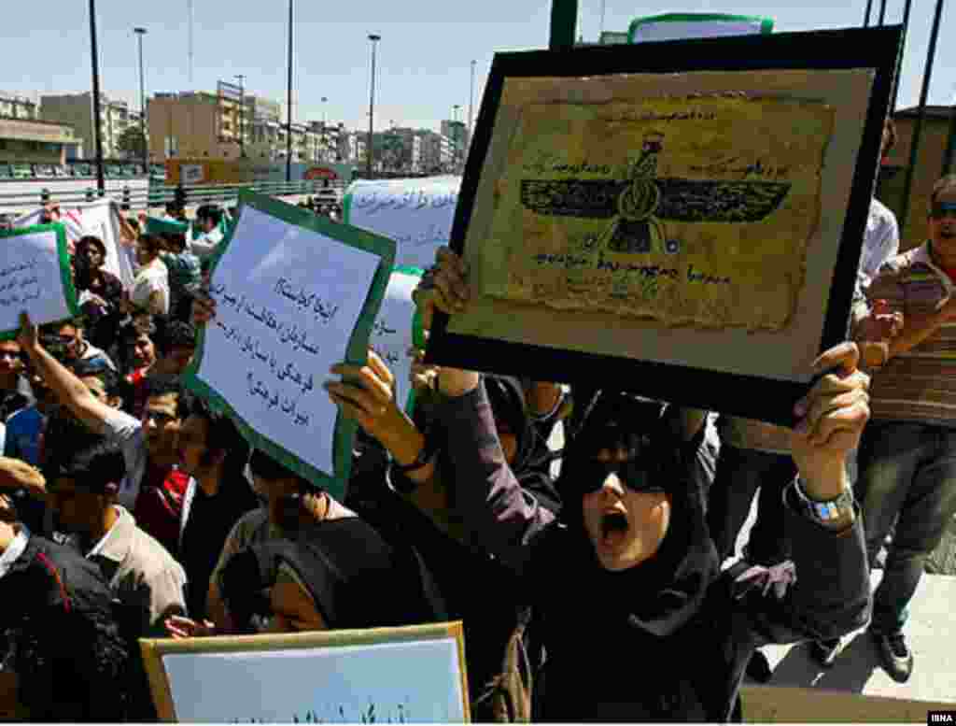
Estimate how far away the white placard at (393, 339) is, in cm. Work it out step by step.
Edges: (411, 270), (401, 407)
Physical size ≈ 36.4 cm
Size in pixels = √((411 − 401)² + (407 − 270)²) = 137 px
Focal length ≈ 820 px
Distance from the camera = focal length × physical size / size in pixels = 820 × 36.4 / 137 = 217.9 cm
